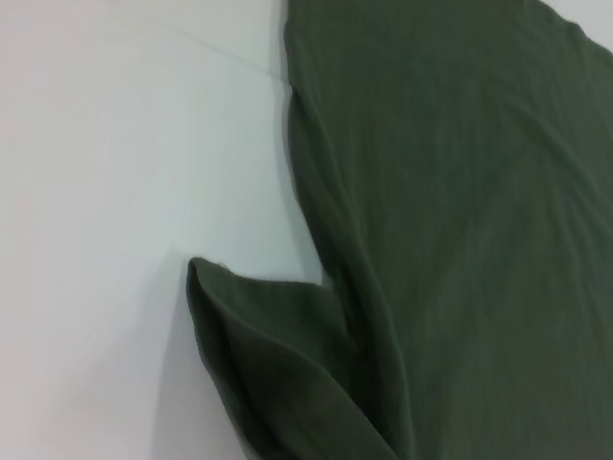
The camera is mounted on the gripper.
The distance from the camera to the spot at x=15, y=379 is 21.9 cm.
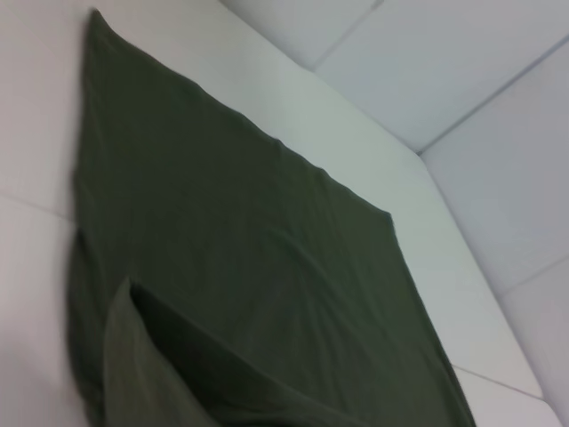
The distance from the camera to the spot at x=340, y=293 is 58.4 cm.
